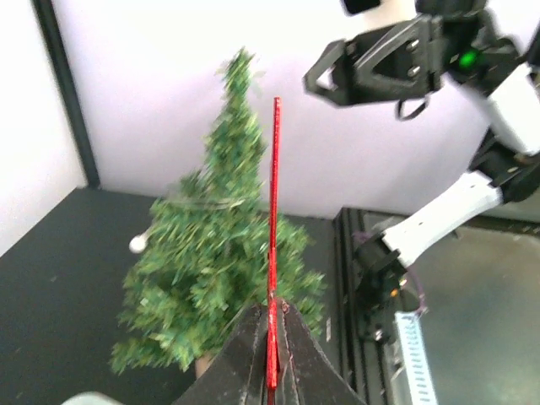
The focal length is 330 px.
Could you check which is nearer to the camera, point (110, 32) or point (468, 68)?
point (468, 68)
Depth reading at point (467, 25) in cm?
about 35.7 centimetres
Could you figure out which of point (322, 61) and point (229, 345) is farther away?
point (322, 61)
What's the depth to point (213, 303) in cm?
about 29.4 centimetres
